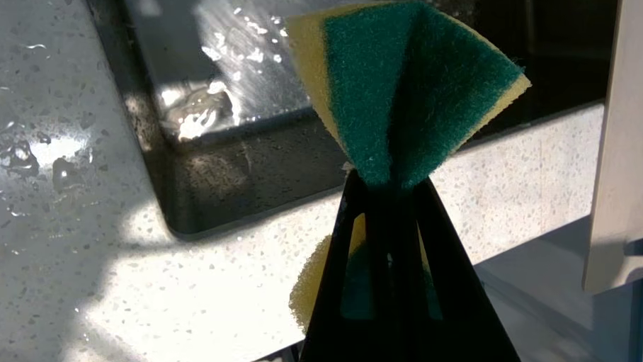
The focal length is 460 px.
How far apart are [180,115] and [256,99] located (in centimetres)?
7.8

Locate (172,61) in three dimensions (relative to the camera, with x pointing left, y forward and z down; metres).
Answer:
(0.146, 0.461, -0.116)

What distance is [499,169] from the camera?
0.358m

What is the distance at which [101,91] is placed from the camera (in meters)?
0.252

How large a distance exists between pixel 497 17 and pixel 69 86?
19.97 inches

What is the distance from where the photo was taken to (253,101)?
1.620 feet

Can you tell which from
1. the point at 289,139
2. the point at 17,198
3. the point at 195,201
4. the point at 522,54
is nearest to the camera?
the point at 17,198

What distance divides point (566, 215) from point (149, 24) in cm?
42.5

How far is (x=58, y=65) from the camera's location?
0.243m

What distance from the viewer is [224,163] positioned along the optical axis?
0.417 m

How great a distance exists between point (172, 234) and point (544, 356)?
0.749 metres

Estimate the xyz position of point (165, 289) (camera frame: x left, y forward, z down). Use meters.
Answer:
(0.097, 0.287, 0.068)

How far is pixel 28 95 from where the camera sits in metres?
0.241

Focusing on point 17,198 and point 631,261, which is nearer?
point 17,198

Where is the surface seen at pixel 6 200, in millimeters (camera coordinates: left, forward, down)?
(166, 248, 11)

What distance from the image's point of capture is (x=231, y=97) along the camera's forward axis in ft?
1.591

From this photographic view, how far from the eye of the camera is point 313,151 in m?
0.412

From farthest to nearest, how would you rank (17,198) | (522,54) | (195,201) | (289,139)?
(522,54) → (289,139) → (195,201) → (17,198)

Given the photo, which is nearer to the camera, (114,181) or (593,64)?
(114,181)

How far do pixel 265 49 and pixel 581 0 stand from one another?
1.191ft

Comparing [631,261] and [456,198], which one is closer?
[456,198]

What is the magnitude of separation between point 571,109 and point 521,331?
0.585 m

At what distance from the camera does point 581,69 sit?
494 millimetres
